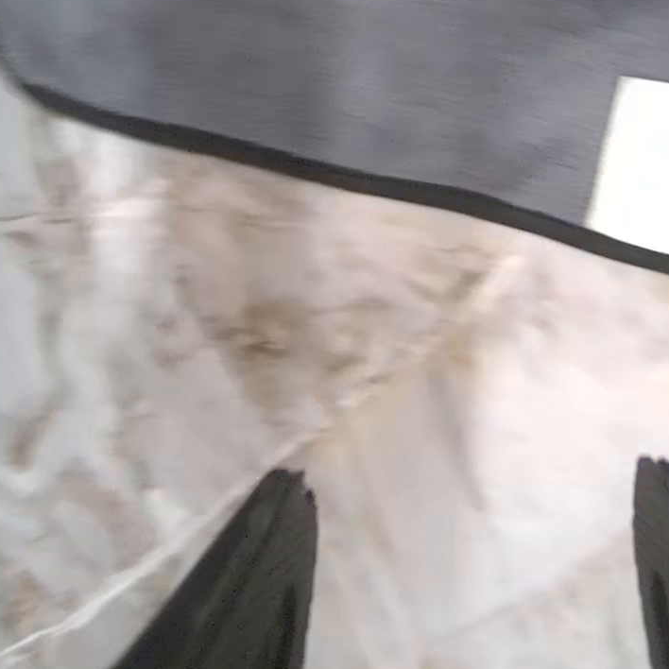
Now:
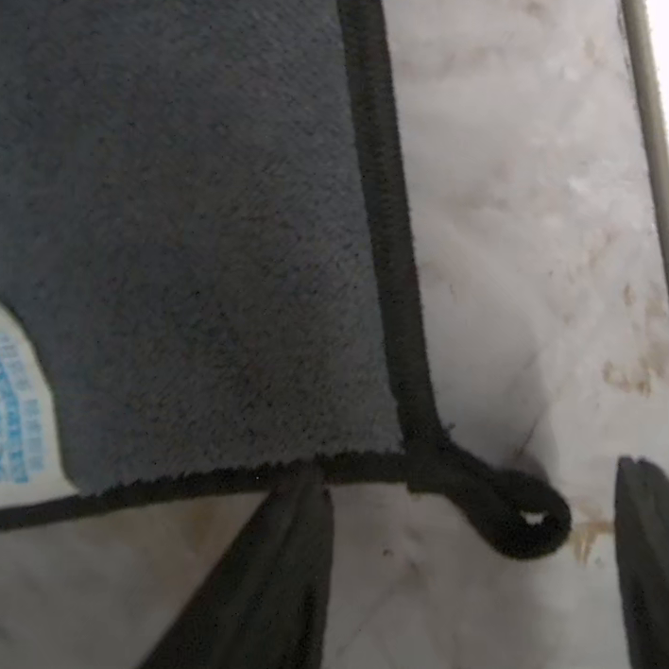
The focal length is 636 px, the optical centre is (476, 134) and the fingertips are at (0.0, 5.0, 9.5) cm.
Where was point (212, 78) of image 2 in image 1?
out of view
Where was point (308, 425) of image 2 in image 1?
out of view
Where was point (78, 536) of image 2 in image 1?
[644, 284]
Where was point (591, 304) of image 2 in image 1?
out of view
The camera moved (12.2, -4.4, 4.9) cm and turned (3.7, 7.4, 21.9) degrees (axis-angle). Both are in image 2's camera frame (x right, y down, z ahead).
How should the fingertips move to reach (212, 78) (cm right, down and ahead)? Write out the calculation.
In image 1: out of view, so can't triangulate
Depth ≈ 11.3 cm
Right of the camera = (x − centre x) × depth ÷ focal length = (212 − 476) × 11.3 ÷ 636 = -4.7 cm
Down from the camera = (y − centre y) × depth ÷ focal length = (78 − 134) × 11.3 ÷ 636 = -1.0 cm
Offset = (right, down, depth) − fingertips = (-4.7, -1.0, 11.3) − (0.0, 5.0, 9.5) = (-4.7, -6.0, 1.8) cm
Between the fingers? no
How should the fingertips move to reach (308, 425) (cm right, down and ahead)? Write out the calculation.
In image 1: out of view, so can't triangulate
Depth ≈ 12.5 cm
Right of the camera ≈ -3.3 cm
Down from the camera ≈ 5.3 cm
Offset = (right, down, depth) − fingertips = (-3.3, 5.3, 12.5) − (0.0, 5.0, 9.5) = (-3.3, 0.3, 3.0) cm
Between the fingers? no
